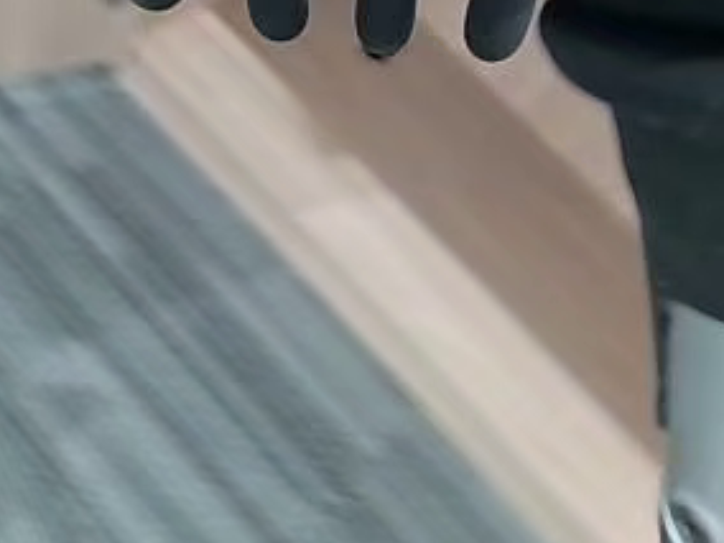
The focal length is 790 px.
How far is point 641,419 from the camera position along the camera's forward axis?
0.80 m

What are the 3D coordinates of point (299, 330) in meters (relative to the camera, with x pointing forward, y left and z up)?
(0.762, 0.060, -0.055)

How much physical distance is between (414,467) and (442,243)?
8.53 inches

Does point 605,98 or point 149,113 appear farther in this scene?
point 149,113

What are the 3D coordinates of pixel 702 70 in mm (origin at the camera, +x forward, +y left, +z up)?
(53, -22, 13)

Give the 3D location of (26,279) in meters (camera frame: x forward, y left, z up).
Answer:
(0.665, 0.282, -0.006)

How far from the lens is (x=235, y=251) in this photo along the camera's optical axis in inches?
30.23

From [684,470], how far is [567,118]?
816 mm

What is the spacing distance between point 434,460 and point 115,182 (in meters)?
0.40

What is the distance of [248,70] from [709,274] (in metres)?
0.77

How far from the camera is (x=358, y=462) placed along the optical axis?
0.73 metres

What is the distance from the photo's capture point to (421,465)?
2.481ft

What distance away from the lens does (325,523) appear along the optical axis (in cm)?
69.1

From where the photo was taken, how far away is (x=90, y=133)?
0.75 metres

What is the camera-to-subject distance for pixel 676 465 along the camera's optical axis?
0.263ft

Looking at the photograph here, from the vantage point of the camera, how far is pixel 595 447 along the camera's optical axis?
0.77 m

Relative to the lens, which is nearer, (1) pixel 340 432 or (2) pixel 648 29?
(2) pixel 648 29

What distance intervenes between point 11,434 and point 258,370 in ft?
0.69

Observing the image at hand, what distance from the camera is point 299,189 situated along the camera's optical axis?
2.501ft

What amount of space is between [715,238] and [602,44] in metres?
0.02
